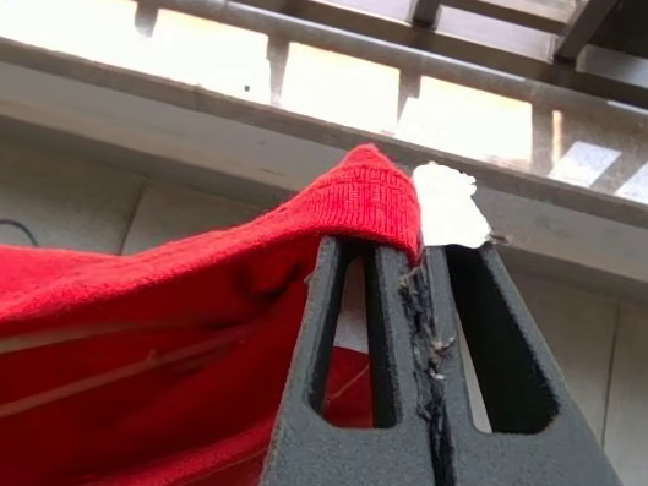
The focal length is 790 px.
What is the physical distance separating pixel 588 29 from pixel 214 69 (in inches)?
12.92

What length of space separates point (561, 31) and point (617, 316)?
442mm

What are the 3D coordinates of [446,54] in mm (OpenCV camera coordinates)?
(108, -166, 687)

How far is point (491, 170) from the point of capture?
73.3 cm

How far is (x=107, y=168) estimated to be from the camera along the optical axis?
984mm

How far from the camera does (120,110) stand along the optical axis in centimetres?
81.4

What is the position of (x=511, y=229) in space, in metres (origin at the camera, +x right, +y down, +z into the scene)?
(0.204, -0.015, 0.856)

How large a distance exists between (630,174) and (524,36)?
0.537 ft

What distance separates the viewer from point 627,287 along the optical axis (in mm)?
931

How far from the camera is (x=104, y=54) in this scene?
0.72m

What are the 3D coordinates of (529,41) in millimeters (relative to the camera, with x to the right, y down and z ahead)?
(180, -177, 683)

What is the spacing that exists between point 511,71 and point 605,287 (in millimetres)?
373

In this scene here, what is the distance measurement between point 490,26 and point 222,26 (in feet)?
0.80

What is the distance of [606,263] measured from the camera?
88.0cm

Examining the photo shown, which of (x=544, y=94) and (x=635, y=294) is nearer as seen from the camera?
(x=544, y=94)

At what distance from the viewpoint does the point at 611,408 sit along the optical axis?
3.096 ft

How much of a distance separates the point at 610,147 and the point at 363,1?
0.863ft

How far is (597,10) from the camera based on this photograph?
625 mm

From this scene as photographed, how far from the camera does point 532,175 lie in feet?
2.39
